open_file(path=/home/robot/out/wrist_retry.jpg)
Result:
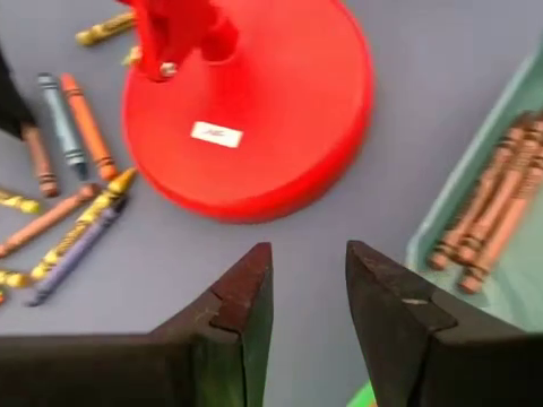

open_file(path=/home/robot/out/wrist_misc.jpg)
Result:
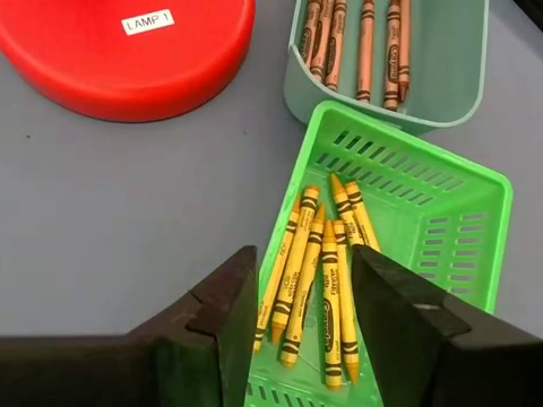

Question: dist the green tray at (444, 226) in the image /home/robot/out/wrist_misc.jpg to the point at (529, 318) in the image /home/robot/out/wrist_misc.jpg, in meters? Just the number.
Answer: 0.092

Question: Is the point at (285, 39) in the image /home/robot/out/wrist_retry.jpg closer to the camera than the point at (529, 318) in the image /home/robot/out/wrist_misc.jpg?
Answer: yes

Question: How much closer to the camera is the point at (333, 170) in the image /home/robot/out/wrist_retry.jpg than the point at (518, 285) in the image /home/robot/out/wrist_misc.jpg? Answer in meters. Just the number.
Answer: 0.056

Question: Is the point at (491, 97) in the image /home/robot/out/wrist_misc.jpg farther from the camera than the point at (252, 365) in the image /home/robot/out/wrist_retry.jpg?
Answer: yes

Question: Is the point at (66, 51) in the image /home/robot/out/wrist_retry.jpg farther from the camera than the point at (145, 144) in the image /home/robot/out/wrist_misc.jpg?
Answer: yes

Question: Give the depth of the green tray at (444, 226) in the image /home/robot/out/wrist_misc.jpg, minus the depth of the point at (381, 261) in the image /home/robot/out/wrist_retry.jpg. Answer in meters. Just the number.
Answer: 0.128

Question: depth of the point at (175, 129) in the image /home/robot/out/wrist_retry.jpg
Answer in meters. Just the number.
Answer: 0.204

